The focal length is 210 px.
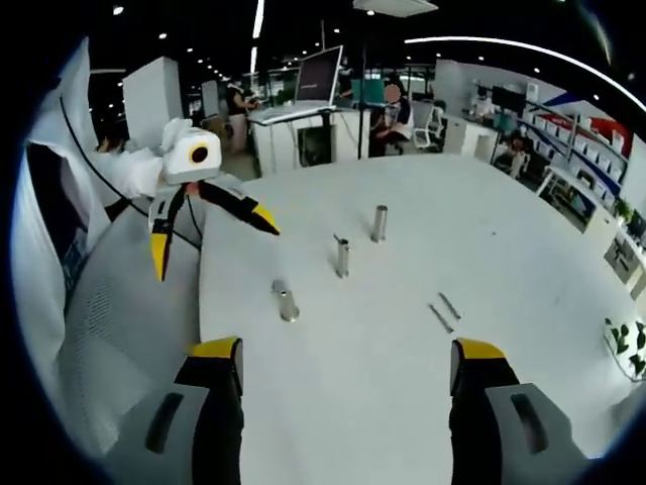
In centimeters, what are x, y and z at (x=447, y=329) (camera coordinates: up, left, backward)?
(-10.8, -14.6, -24.0)

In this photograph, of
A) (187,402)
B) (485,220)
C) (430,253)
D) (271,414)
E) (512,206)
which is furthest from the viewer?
(512,206)

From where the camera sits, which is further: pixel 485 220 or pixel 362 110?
pixel 362 110

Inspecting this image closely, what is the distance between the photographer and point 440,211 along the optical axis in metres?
0.450

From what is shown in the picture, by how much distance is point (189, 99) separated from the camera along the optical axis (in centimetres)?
302.3

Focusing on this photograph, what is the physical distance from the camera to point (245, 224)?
413 millimetres

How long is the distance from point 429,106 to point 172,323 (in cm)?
306.2

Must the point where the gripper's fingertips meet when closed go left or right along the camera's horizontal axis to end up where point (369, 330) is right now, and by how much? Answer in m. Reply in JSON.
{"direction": "right", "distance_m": 0.037}

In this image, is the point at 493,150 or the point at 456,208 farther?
the point at 493,150

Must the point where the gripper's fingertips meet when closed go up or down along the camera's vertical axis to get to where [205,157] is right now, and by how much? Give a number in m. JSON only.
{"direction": "up", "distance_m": 0.171}

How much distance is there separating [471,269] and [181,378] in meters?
0.395

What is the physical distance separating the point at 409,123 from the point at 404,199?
2.091 metres

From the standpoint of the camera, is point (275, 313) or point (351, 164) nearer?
point (275, 313)

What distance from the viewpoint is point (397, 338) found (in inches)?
9.32

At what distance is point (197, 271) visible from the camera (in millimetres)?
327

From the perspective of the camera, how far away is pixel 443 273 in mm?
313

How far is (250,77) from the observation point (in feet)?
10.746

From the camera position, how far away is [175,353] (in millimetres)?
199

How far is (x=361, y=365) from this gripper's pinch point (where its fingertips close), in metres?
0.115

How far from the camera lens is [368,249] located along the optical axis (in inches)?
14.01

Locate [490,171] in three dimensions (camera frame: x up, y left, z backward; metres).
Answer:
(0.339, -0.688, -0.736)

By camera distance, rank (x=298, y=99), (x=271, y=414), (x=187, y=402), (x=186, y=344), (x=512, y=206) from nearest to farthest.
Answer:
(x=187, y=402)
(x=271, y=414)
(x=186, y=344)
(x=512, y=206)
(x=298, y=99)

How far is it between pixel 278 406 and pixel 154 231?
0.725 ft

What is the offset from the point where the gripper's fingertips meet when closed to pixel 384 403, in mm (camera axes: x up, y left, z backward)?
(-103, -46, -53)

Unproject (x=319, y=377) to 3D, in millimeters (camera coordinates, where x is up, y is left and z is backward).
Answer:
(-142, 18, -203)

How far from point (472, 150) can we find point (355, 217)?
3550 millimetres

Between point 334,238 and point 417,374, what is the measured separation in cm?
25.4
